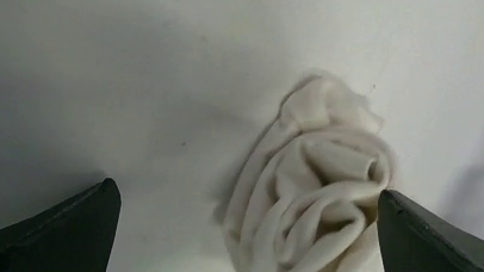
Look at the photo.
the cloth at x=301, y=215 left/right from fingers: 19 mm right
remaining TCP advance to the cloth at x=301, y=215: 13 mm
